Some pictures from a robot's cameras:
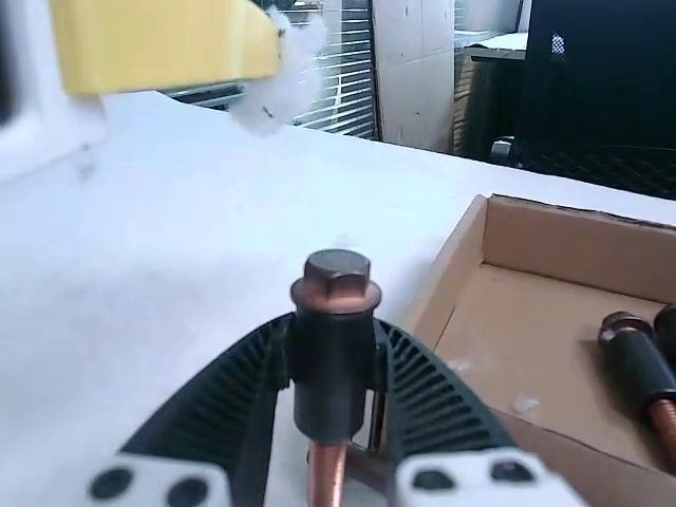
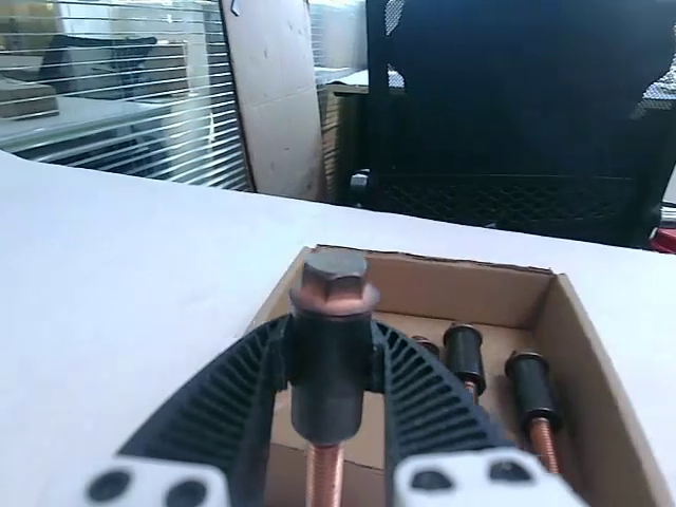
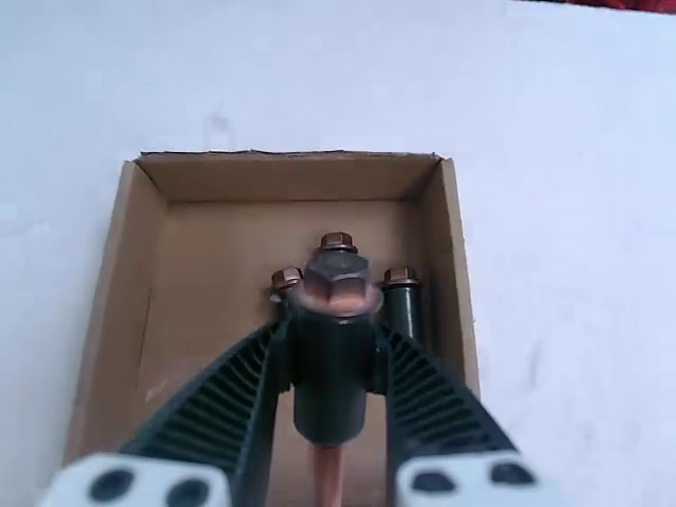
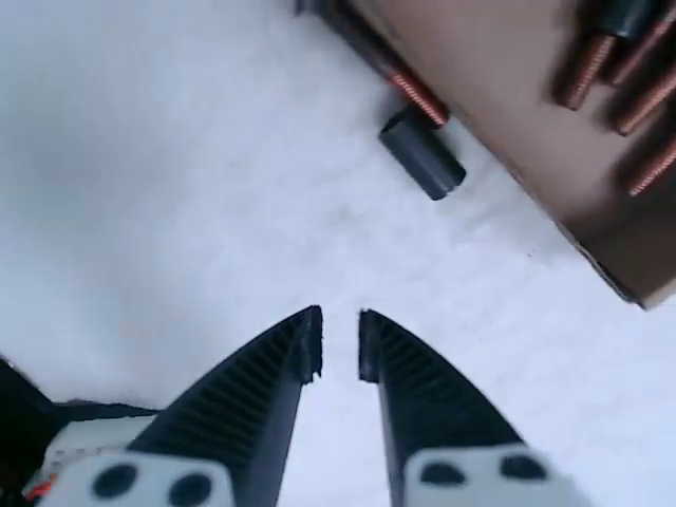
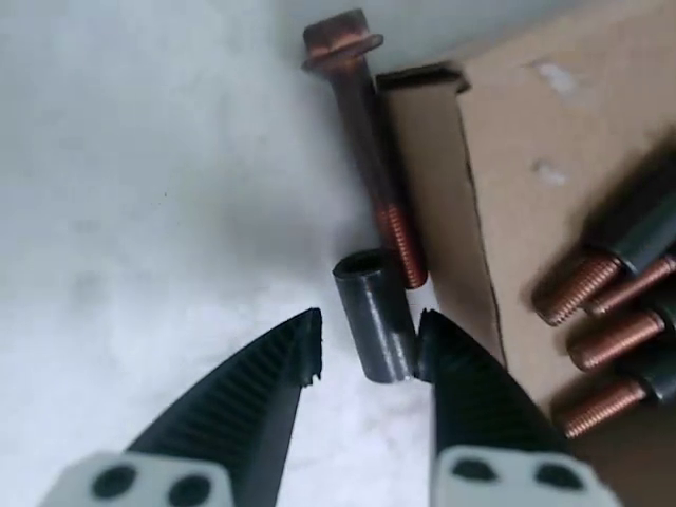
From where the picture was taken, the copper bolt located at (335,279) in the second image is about 10.5 cm away.
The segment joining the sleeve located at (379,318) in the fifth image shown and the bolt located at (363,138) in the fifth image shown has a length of 4.7 cm.
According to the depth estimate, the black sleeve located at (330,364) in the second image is 11.2 cm from the camera.
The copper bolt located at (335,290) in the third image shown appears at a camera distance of 10.6 cm.
